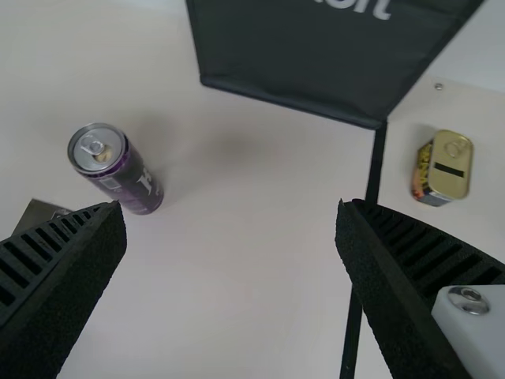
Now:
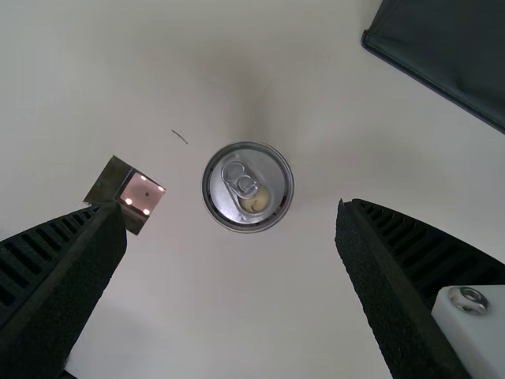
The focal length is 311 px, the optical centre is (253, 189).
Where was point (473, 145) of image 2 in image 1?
[296, 126]
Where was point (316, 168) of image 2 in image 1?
[189, 168]
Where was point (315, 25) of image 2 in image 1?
[169, 81]
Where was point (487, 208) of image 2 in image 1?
[319, 164]
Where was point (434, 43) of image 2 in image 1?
[238, 69]
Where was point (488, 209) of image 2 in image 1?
[320, 164]
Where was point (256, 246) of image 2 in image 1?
[156, 235]
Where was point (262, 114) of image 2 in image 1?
[143, 143]
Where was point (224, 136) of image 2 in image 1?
hidden
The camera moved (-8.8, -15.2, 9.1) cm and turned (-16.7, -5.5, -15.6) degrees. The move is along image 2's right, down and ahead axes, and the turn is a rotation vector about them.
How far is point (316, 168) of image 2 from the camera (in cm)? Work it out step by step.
Match in image 1: (189, 168)
Lens distortion: small
Without the rotation = (189, 168) rotated by (16.7, 5.5, 15.6) degrees = (237, 61)
Disparity in y = 61 - 168 = -107 px
Pixels from centre = 61 - 189 = -128 px
Depth = (focal length * move down - pixels from centre * move ahead) / disparity = (311 * (-15.2) - (-128) * 9.1) / (-107) = (-4727.2 - (-1164.8)) / (-107) = -3562.4 / (-107) = 33.3 cm
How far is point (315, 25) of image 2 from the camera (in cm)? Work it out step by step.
Match in image 1: (169, 81)
Lens distortion: small
Without the rotation = (169, 81) rotated by (16.7, 5.5, 15.6) degrees = (239, -50)
Disparity in x = 239 - 315 = -76 px
Pixels from centre = 239 - 253 = -14 px
Depth = (focal length * move right - pixels from centre * move ahead) / disparity = (311 * (-8.8) - (-14) * 9.1) / (-76) = (-2736.8 - (-127.4)) / (-76) = -2609.4 / (-76) = 34.3 cm
